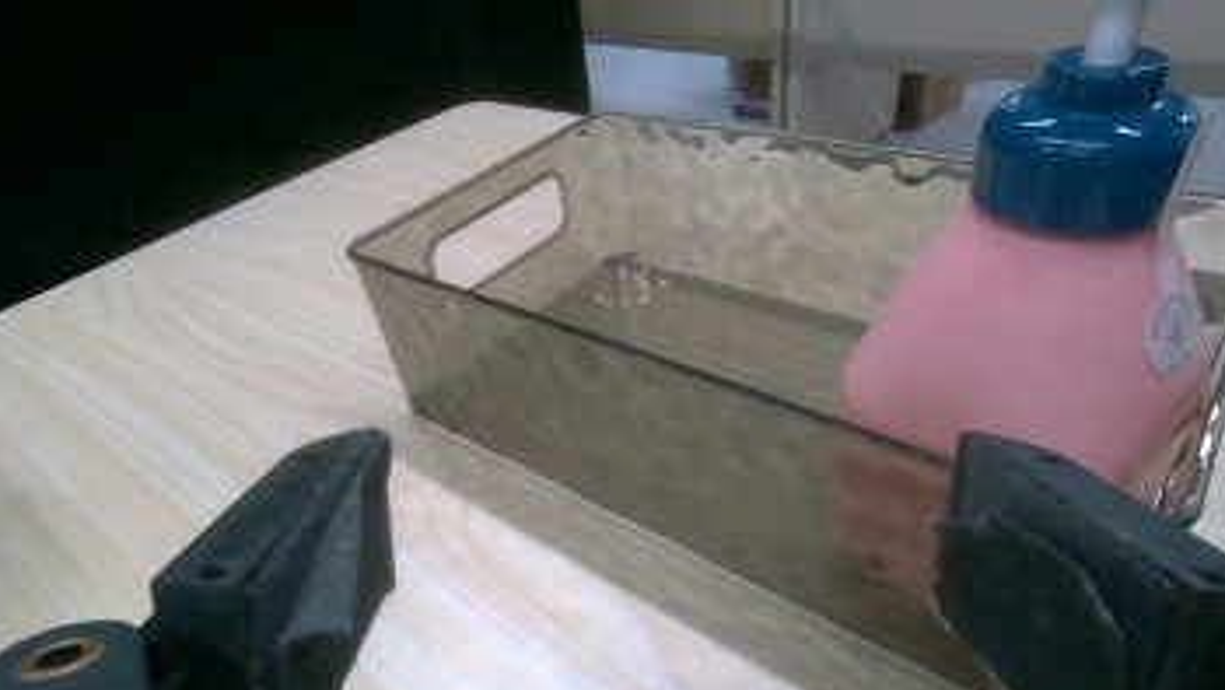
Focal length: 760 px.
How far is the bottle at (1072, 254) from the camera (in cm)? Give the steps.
Physical span: about 5.4 cm
Edge pixels: (974, 198), (1202, 328)
Apparent span = sqrt((1202 - 974)^2 + (328 - 198)^2) = 262 px
Distance = focal length * physical span / apparent span = 760 * 5.4 / 262 = 15.7 cm
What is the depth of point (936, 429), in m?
0.168
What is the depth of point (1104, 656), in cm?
6.9
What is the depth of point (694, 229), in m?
0.364
